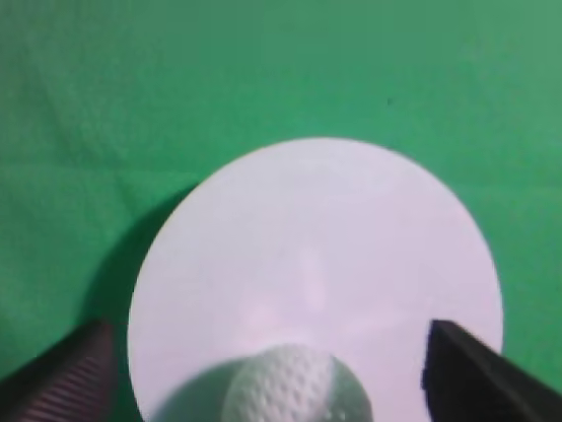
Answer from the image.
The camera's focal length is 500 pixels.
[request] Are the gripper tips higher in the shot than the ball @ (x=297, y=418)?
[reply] Yes.
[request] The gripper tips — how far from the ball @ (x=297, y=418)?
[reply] 1.7 centimeters in a straight line.
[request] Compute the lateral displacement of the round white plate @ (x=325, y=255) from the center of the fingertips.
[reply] 1.8 centimeters right, approximately.
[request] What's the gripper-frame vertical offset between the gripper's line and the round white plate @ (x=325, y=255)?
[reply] Just 0.3 centimeters up.
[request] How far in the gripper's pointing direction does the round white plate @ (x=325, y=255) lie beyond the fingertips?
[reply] Estimated 5.3 centimeters.
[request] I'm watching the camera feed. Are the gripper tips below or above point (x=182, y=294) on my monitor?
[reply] In the photo, the gripper tips are below point (x=182, y=294).
